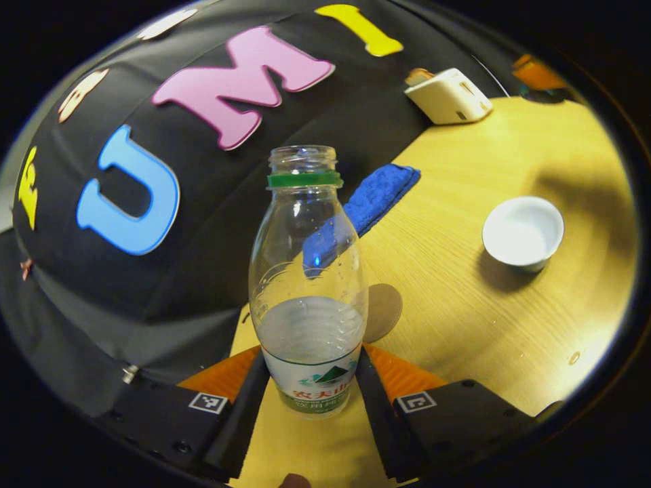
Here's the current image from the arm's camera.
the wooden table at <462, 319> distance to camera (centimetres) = 16.3
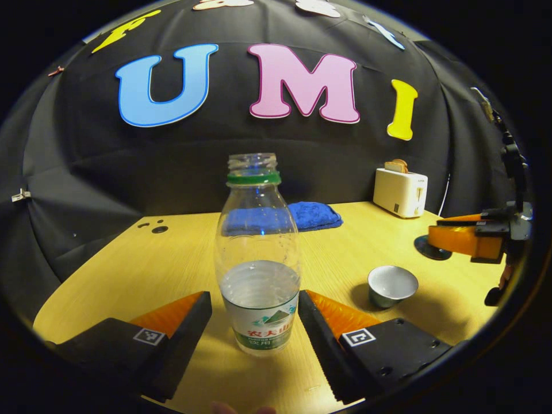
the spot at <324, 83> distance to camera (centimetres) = 40.7
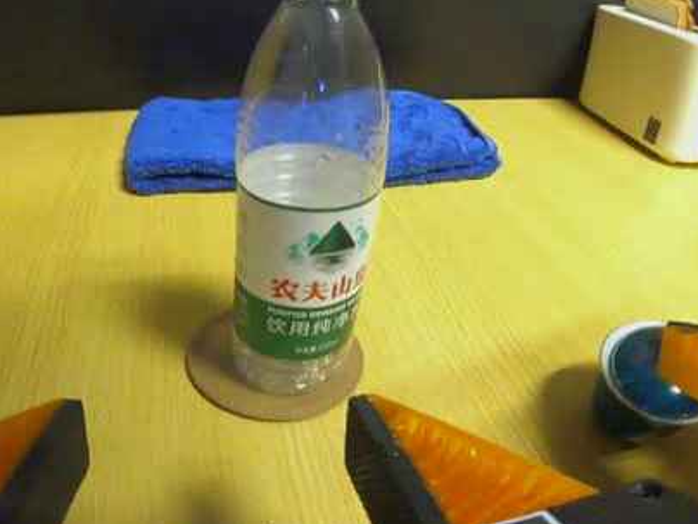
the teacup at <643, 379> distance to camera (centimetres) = 24.6
